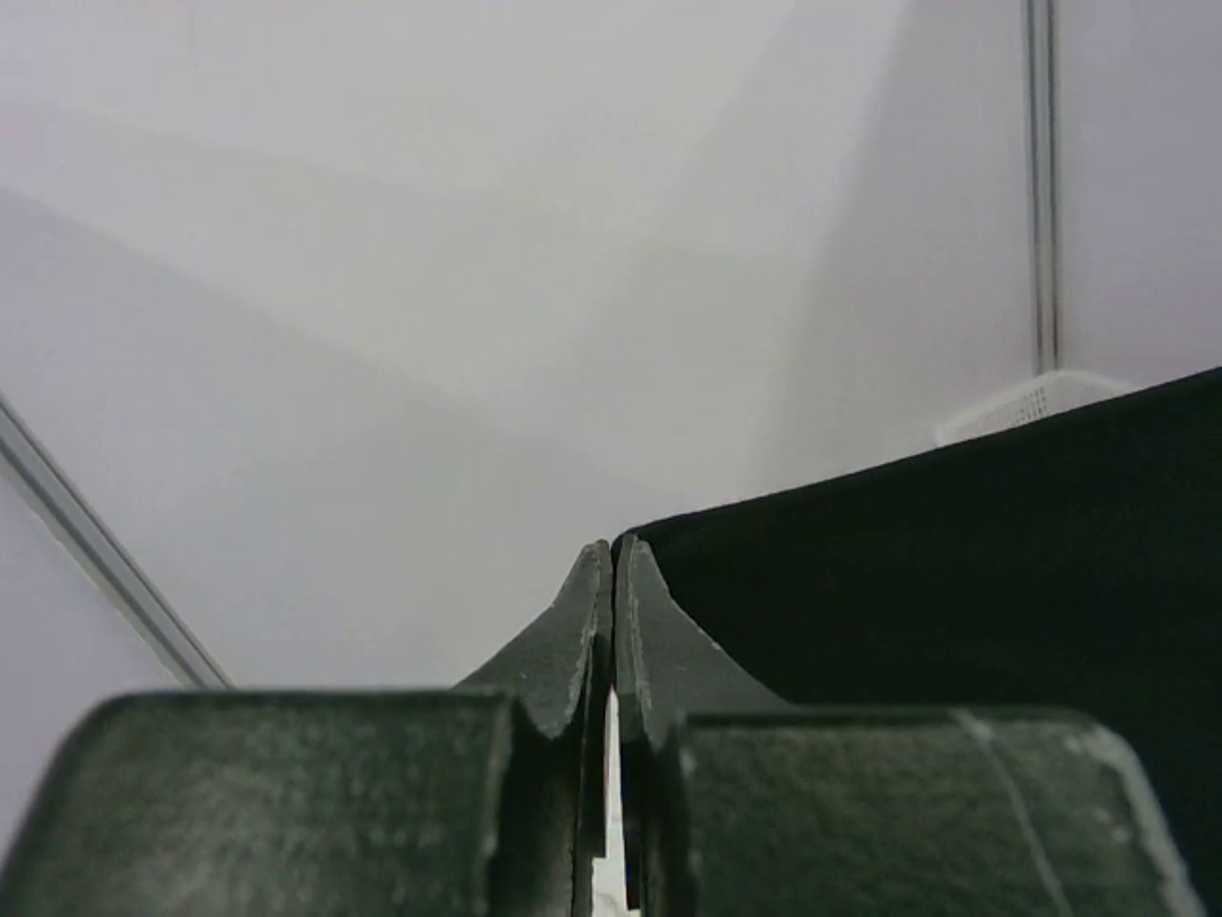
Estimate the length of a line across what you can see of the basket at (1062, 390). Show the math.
Actual span ≈ 25.0 cm
Edges: (935, 429), (1101, 378)
Apparent span = √((1101 - 935)² + (429 - 378)²) = 174 px
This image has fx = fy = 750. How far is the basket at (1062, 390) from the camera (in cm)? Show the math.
Distance = focal length · actual span / apparent span = 750 · 25.0 / 174 = 107.8 cm
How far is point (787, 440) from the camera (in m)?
1.014
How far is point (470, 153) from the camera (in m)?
0.733
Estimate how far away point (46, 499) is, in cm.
69.5
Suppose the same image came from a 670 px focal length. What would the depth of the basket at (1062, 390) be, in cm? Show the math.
Distance = focal length · actual span / apparent span = 670 · 25.0 / 174 = 96.3 cm
